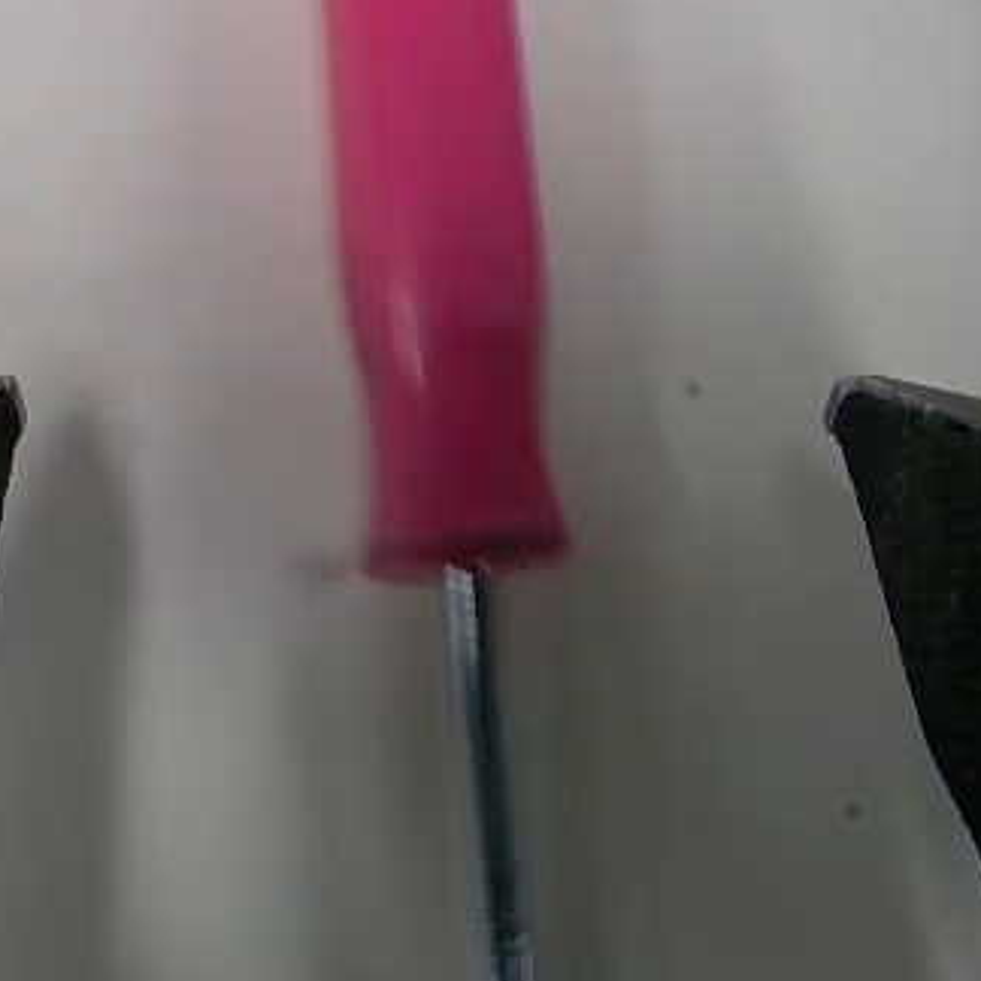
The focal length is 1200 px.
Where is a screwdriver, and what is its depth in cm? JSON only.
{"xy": [425, 56], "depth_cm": 11.4}
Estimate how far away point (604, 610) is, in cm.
11.3
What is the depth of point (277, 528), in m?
0.11
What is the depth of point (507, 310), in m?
0.11
